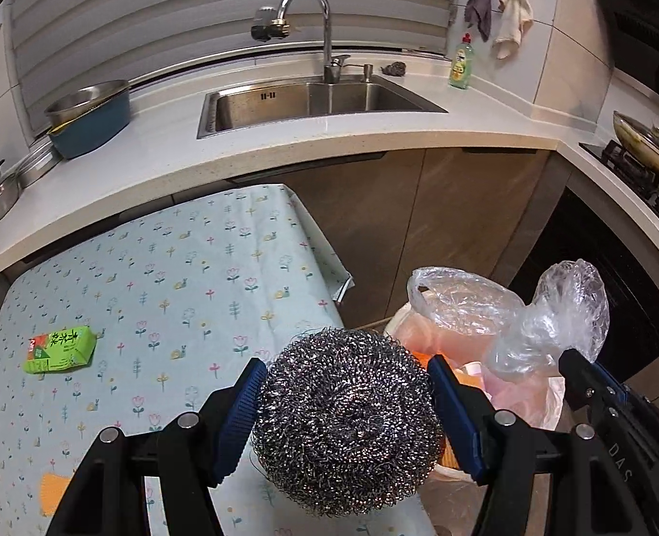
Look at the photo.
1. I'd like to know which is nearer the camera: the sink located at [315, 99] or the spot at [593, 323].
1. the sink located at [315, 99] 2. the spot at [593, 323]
2
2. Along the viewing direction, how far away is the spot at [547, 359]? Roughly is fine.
6 inches.
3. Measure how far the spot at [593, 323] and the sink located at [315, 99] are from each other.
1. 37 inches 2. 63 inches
1
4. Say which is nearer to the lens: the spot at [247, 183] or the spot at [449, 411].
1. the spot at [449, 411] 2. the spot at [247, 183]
1
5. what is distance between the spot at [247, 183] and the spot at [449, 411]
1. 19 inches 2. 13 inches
1
